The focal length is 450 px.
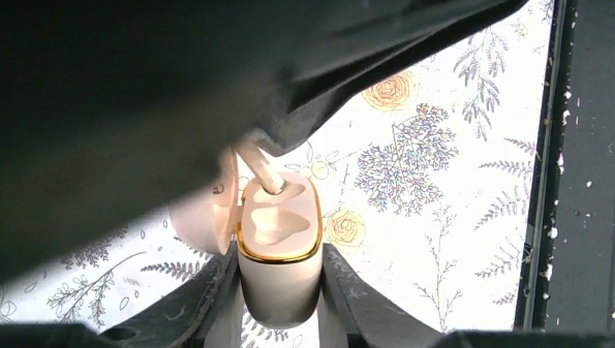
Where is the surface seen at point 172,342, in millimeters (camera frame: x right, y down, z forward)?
(-20, 25, 64)

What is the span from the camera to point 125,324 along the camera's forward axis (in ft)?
0.25

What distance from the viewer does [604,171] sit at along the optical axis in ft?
1.00

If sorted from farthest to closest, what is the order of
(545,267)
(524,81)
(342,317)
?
(524,81) → (545,267) → (342,317)

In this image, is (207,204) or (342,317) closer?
(342,317)

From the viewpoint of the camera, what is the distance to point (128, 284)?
26.8 centimetres

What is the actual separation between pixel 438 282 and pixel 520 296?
0.172 ft

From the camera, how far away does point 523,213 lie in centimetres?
29.7

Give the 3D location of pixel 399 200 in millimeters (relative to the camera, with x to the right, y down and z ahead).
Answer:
(60, 18, 293)

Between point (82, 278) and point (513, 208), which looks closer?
point (82, 278)

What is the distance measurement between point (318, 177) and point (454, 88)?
116 millimetres

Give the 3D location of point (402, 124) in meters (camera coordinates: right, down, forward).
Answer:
(0.064, -0.033, 0.308)

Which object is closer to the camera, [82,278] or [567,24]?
[82,278]

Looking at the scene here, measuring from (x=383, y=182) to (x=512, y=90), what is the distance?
0.379 feet

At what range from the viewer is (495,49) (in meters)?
0.33

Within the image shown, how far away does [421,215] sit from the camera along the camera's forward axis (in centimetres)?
29.2

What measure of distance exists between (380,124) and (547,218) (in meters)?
0.12

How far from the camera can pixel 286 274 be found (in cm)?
10.7

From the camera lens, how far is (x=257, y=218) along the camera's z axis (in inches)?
4.77

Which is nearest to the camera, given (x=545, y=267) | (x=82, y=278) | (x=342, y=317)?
(x=342, y=317)

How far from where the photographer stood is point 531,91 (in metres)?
0.32

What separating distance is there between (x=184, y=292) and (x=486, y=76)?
0.29m

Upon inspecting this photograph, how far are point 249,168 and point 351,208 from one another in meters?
0.17
